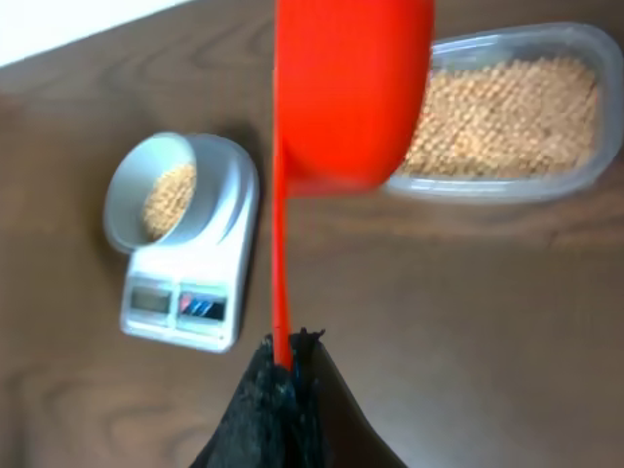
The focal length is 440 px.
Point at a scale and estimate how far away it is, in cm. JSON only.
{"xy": [182, 300], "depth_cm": 45.4}
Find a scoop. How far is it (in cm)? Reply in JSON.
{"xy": [353, 28], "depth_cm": 9.2}
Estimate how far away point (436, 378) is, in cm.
33.0
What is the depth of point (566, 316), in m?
0.300
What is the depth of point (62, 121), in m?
0.715
